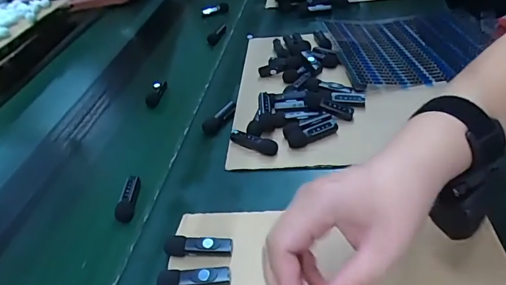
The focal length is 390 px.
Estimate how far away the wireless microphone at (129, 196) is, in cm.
45.2
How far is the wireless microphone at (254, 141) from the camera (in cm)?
48.2
